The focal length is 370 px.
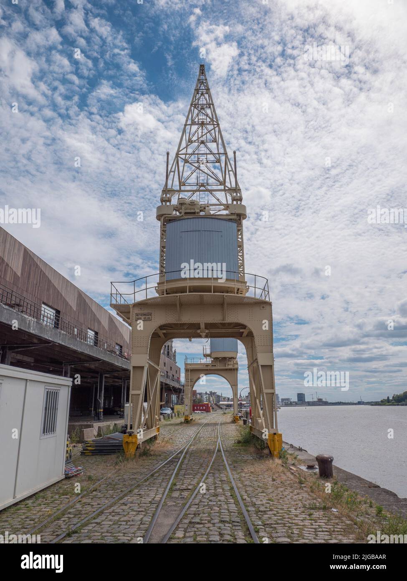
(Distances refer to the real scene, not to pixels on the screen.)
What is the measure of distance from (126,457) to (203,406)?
59171mm

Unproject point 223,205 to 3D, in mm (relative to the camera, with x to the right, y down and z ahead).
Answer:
(1387, -5734, 24812)

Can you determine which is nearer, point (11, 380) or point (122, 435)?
point (11, 380)

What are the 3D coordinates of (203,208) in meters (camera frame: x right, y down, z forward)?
(-0.03, -5.19, 23.27)

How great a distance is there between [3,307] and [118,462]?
27.4ft

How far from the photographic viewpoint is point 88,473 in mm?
13391

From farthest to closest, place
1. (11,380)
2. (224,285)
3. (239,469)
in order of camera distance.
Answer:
(224,285) → (239,469) → (11,380)

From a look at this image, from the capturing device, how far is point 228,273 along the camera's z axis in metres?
20.1

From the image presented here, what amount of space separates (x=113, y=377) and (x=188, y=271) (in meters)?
29.0

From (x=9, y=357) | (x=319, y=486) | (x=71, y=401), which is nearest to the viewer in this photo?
(x=319, y=486)

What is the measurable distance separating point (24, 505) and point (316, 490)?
7697 mm

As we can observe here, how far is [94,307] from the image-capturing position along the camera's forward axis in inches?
1586

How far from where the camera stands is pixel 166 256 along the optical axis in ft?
70.4

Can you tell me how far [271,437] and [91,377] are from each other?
30960 mm

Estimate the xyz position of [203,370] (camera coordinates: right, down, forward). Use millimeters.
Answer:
(0, 10135, 46375)

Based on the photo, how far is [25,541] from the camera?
21.3 feet

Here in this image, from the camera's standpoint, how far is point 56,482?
37.6ft

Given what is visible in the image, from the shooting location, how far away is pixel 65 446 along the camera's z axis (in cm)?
1209

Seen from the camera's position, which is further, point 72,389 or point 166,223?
point 72,389

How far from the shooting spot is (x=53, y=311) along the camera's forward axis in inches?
1192

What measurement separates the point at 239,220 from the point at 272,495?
703 inches

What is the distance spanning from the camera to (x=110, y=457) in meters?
17.3

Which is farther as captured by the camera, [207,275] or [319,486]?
[207,275]
